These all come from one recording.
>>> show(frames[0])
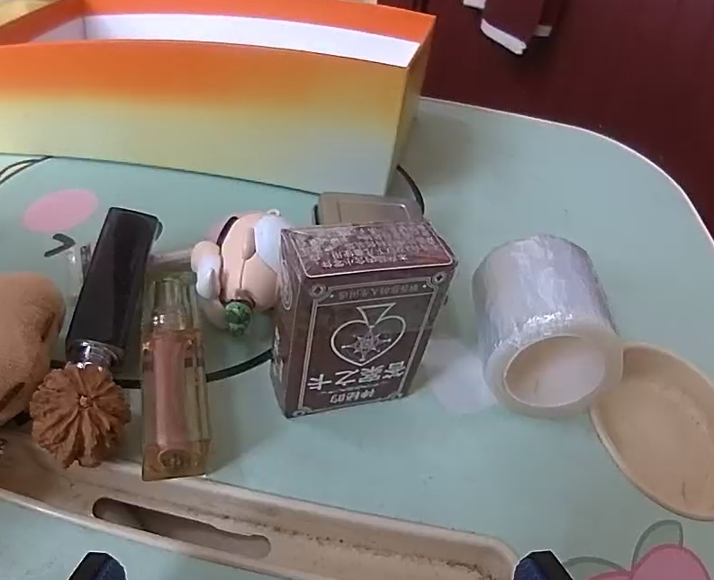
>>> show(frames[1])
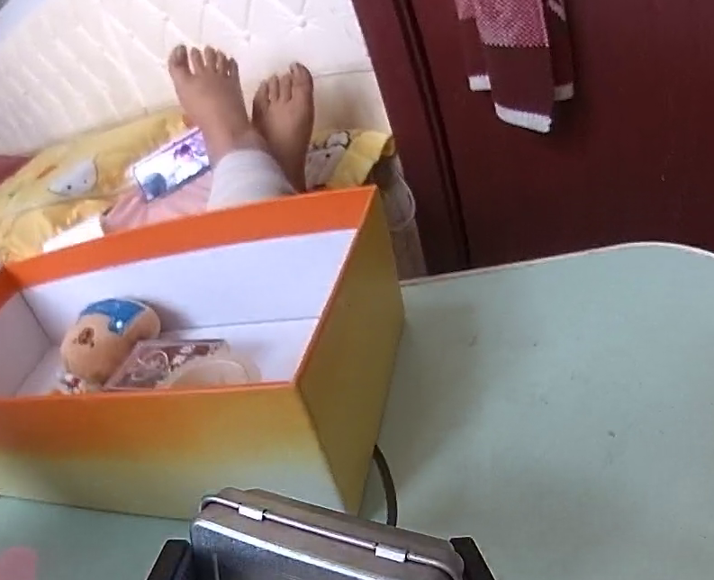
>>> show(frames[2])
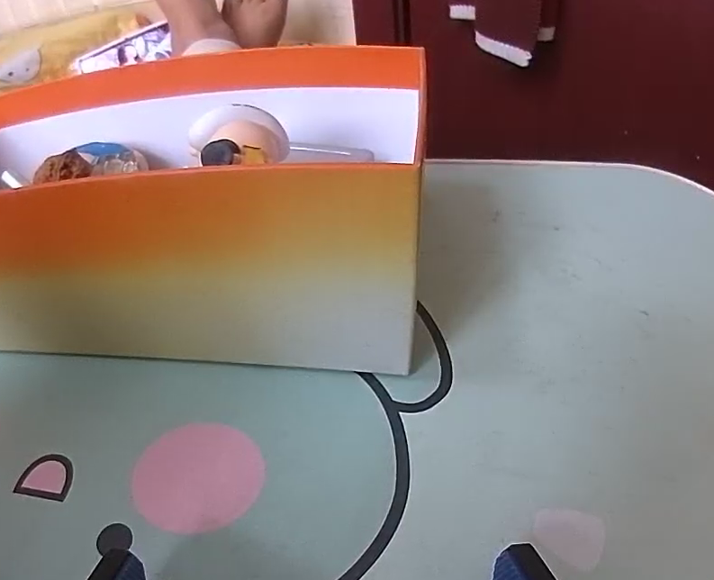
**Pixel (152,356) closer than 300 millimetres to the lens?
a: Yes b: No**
a

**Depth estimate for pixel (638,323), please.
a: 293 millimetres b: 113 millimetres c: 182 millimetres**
c

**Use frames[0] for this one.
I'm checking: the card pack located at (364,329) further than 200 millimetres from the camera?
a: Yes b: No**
b

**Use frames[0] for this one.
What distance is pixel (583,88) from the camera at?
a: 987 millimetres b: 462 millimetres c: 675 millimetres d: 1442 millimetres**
c

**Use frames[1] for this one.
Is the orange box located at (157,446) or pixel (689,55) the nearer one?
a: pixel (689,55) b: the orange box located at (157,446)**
b

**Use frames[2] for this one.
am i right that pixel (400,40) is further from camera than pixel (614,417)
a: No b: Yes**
b

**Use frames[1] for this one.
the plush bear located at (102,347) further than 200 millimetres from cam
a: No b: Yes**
b

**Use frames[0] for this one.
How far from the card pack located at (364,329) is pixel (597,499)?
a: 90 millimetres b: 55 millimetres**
a

